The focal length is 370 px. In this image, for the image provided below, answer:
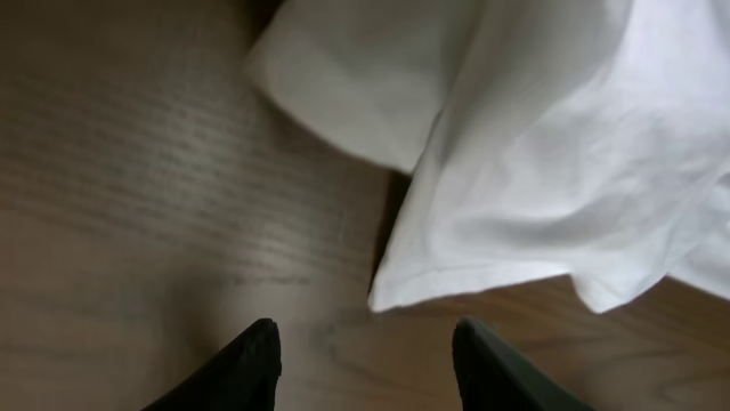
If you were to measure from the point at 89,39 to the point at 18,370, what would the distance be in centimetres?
15.8

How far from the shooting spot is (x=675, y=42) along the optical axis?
0.154m

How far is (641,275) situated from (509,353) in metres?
0.183

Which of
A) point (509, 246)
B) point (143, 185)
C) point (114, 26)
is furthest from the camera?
point (509, 246)

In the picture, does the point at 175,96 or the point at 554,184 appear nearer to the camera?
the point at 175,96

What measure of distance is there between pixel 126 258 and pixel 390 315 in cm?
12.9

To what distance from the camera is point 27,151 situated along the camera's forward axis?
126 mm

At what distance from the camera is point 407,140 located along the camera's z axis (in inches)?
6.02

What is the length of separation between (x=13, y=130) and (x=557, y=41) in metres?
0.196

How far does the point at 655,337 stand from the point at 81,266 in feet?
1.172

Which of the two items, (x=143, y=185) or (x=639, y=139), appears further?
(x=639, y=139)

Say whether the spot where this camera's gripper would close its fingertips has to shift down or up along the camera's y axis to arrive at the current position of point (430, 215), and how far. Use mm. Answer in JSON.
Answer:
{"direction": "up", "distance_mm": 29}

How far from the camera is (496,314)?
22.0cm

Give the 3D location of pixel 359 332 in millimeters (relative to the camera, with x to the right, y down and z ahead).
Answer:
(-4, 69, 203)

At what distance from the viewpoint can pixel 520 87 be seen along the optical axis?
0.477 feet

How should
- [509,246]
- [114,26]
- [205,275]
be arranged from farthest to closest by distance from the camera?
[509,246]
[205,275]
[114,26]

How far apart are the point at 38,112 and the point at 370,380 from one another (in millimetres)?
205

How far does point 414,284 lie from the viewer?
19.2cm

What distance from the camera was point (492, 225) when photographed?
17.8cm

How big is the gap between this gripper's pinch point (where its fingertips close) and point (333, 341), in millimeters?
116

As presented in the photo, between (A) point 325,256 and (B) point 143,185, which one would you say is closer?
(B) point 143,185

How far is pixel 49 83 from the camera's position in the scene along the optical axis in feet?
0.386

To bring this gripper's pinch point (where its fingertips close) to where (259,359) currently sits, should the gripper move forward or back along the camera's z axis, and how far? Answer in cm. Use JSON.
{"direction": "back", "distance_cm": 1.7}

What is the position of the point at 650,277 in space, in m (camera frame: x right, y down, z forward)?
(0.161, 0.041, 0.209)

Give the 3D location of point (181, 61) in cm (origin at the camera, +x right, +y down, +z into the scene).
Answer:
(-6.2, -4.8, 12.2)

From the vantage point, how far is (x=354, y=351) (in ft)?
0.686

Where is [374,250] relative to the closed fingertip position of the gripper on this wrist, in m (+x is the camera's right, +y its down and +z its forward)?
(0.004, -0.012, 0.082)
